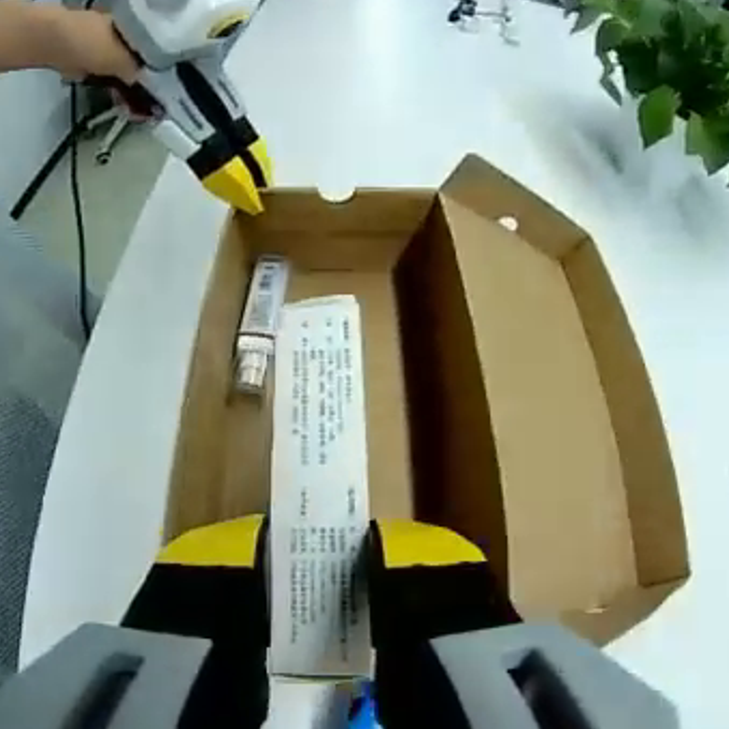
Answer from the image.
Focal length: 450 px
How much is the width of the white carton in cm?

~2.7 cm.

Which of these is closer to the viewer: the shoe box or the white carton?

The white carton.

